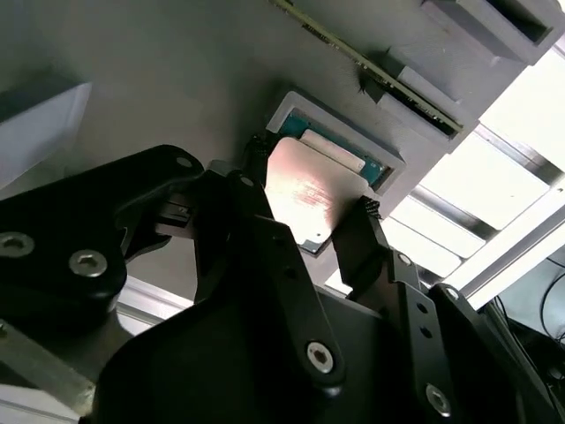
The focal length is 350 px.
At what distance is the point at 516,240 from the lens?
18.7 centimetres

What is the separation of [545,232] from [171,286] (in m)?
0.206

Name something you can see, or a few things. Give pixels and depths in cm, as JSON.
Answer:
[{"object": "grey-framed pocket", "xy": [388, 177], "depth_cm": 14.5}, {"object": "cpu", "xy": [312, 190], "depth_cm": 14.3}]

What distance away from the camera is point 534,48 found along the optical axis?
0.352ft

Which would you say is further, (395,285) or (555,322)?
(555,322)

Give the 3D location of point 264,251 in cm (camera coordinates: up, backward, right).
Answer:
(-0.9, -8.1, -0.4)

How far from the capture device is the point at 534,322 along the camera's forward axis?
127.6cm

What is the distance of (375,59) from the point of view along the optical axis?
0.431 feet

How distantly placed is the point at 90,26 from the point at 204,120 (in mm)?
52

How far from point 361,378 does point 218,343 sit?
29 mm

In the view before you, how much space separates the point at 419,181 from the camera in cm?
16.0

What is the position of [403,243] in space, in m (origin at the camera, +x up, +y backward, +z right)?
(-0.018, -0.190, 0.066)

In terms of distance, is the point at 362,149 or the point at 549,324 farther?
the point at 549,324

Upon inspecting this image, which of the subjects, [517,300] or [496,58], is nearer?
[496,58]

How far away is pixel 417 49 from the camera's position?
0.425 ft

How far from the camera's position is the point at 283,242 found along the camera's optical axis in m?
0.087

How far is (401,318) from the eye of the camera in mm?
86

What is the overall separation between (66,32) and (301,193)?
107mm
